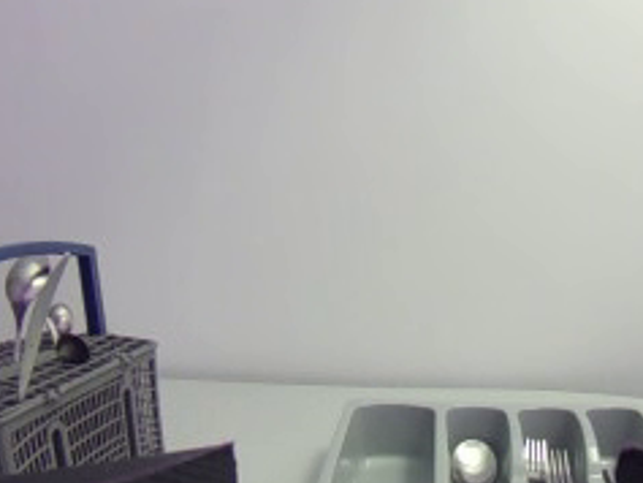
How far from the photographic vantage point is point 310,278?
809mm

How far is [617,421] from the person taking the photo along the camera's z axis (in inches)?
20.21

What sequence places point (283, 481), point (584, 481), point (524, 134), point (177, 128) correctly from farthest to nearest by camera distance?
point (177, 128) > point (524, 134) > point (283, 481) > point (584, 481)

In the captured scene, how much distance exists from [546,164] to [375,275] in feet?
0.871

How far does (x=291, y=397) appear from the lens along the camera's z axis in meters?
0.741

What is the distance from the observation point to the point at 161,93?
32.05 inches

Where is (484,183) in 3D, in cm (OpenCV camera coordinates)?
(20.6, -7.7, 76.8)

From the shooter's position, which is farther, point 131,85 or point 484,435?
point 131,85

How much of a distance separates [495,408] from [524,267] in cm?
28.6

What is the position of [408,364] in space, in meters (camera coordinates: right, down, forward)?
(0.114, 0.163, 0.801)

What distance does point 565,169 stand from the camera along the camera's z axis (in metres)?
0.752

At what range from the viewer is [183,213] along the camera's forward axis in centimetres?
82.6

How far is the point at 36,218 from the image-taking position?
857 mm

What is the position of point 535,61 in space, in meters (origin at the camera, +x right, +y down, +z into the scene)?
(0.269, -0.240, 0.745)

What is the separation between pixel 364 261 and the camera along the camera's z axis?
79.8cm

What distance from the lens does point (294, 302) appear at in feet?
2.674

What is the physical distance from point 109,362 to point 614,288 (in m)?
0.629

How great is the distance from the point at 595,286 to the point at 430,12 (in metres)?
0.424

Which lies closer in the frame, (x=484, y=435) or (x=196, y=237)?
(x=484, y=435)

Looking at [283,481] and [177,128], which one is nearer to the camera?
[283,481]

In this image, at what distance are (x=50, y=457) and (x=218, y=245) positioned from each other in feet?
1.510

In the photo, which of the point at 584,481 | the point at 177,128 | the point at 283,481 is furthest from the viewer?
the point at 177,128

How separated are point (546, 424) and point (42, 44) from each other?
2.769 feet
